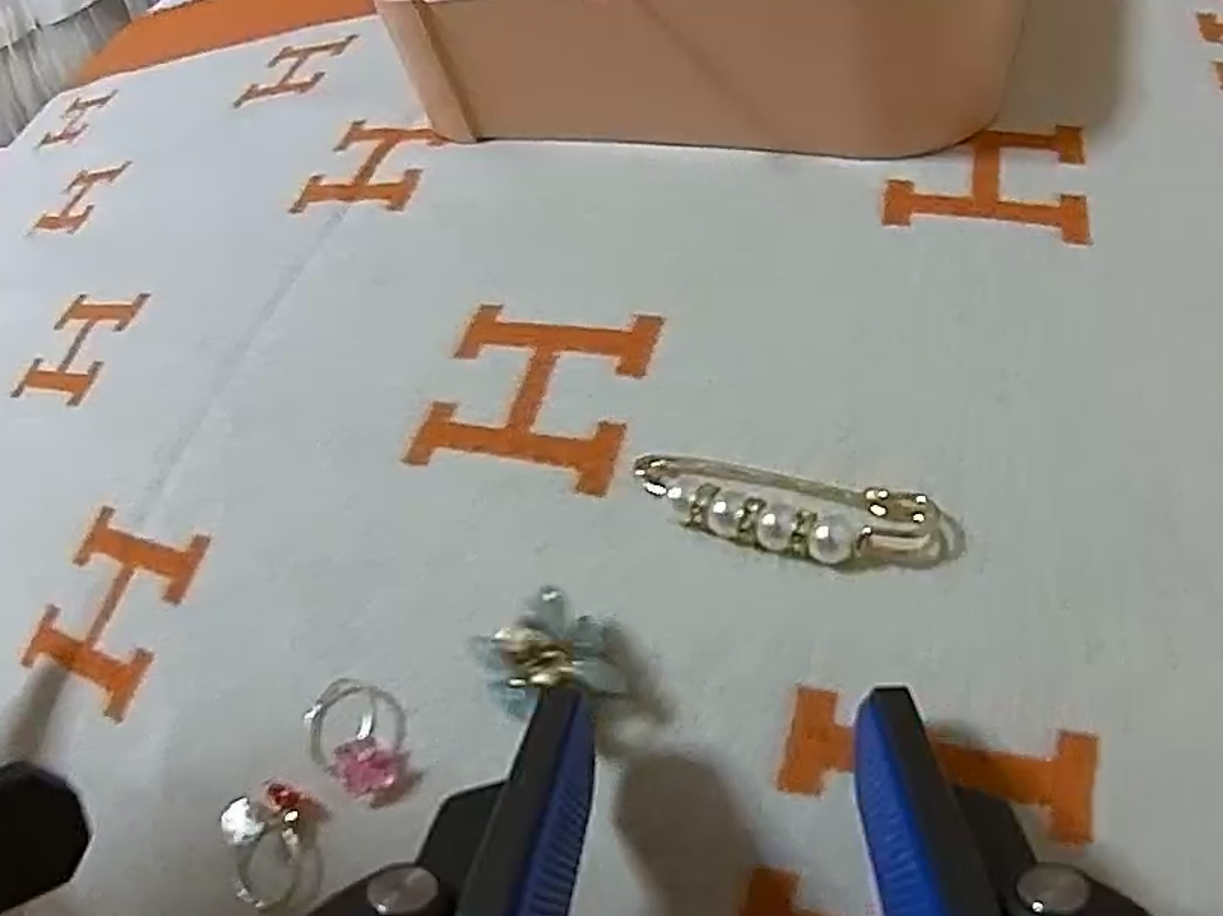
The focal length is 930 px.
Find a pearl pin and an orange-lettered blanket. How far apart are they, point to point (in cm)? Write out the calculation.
Pearl pin: pixel (803, 517), depth ≈ 14.8 cm
Orange-lettered blanket: pixel (1175, 337), depth ≈ 16.1 cm
Gap in the image plane ≈ 8.1 cm
Depth gap = 16.1 − 14.8 = 1.3 cm
Distance = √(gap in the image plane² + depth gap²) = √(8.1² + 1.3²) = 8.2 cm
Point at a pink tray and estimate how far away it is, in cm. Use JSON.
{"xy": [719, 79], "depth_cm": 20.2}
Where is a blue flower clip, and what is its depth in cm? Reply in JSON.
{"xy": [553, 648], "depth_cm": 14.4}
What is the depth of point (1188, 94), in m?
0.204
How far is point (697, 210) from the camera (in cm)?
20.6
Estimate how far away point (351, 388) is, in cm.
19.5
